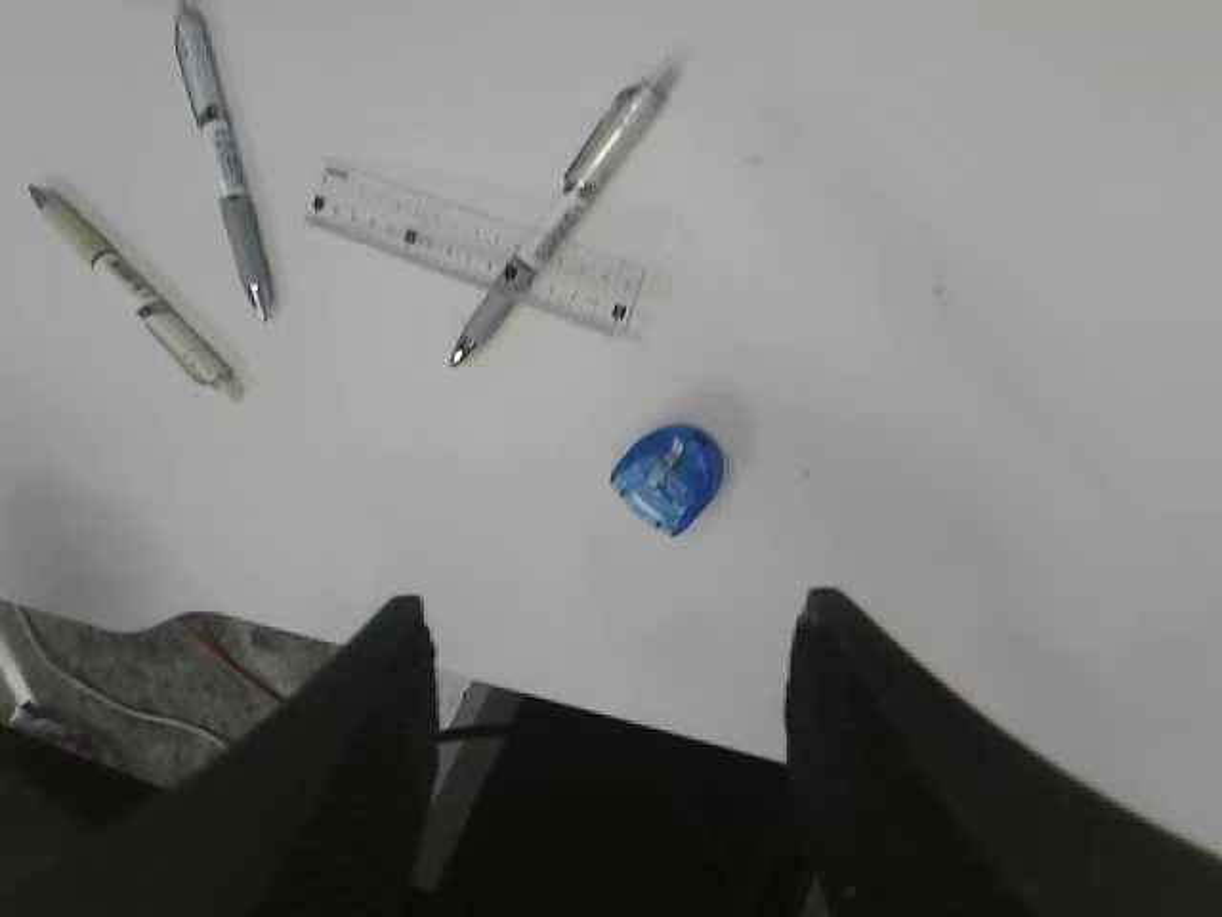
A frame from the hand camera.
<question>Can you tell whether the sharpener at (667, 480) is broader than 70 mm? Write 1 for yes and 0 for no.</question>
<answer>0</answer>
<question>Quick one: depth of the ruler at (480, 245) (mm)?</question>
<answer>385 mm</answer>
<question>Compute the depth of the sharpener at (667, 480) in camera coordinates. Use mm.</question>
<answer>354 mm</answer>
